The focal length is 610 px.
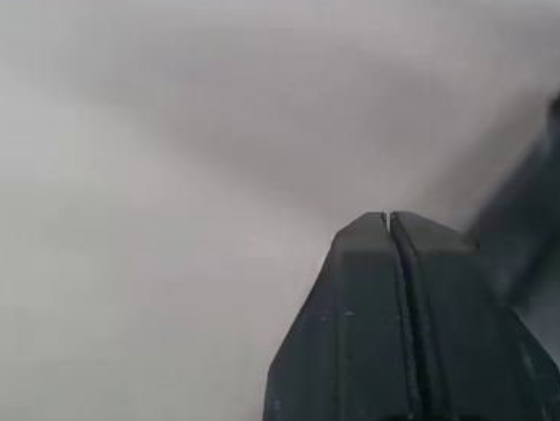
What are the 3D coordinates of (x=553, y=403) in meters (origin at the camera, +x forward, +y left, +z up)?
(0.058, -0.026, -0.019)

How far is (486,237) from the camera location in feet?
0.516

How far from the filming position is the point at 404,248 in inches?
2.94

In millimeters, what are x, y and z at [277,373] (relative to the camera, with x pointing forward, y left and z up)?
(65, 0, -17)

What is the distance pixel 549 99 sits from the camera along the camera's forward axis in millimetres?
209

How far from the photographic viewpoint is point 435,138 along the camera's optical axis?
0.645 feet

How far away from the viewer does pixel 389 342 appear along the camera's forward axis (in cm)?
6.2

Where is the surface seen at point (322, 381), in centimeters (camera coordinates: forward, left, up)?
(6.1, -0.4, -1.7)

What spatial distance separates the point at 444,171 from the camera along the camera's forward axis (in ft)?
0.620

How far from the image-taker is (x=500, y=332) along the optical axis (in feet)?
0.207

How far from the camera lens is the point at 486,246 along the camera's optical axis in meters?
0.155

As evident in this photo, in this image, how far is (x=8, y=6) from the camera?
219mm
